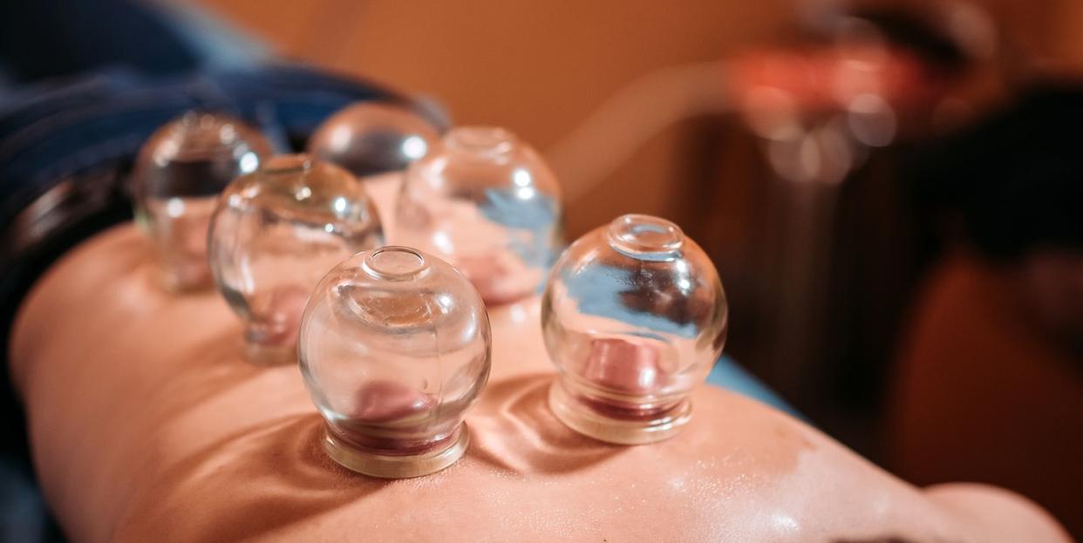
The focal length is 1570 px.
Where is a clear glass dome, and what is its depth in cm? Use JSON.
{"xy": [395, 362], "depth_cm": 48.6}
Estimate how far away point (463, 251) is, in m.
0.597
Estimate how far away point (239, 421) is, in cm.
52.6
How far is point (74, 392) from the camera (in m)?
0.584
